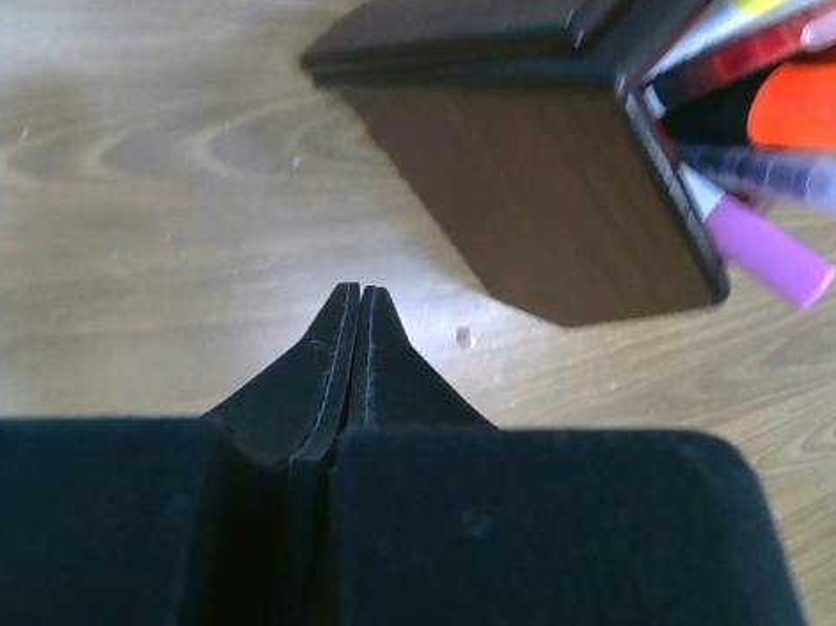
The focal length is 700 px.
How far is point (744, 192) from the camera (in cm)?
17.9
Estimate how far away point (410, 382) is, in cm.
9.2
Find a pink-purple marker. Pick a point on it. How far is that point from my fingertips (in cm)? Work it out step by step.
Where the fingertips would meet: at (362, 301), depth: about 14.9 cm
Pink-purple marker: at (744, 236), depth: about 16.8 cm
Forward = object depth - fingertip depth = 16.8 - 14.9 = 1.9 cm
Right of the fingertips: about 9.2 cm
Down from the fingertips: about -1.3 cm
Distance = sqrt(forward^2 + right^2 + down^2) = sqrt(1.9^2 + 9.2^2 + (-1.3)^2) = 9.5 cm
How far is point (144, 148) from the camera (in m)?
0.234
